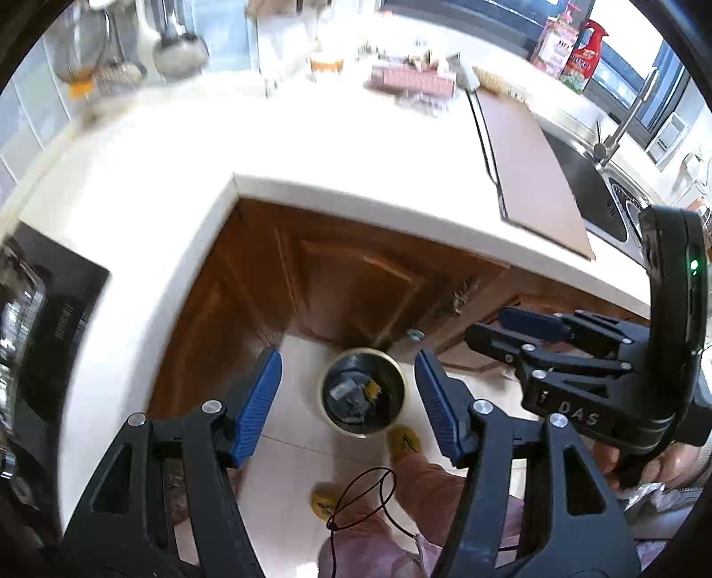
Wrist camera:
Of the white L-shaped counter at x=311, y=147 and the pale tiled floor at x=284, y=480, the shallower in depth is the white L-shaped counter.
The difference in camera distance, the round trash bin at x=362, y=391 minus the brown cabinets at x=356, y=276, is forty-two centimetres.
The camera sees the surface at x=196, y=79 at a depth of thirty-two centimetres.
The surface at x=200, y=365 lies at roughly thirty-four centimetres from the camera.
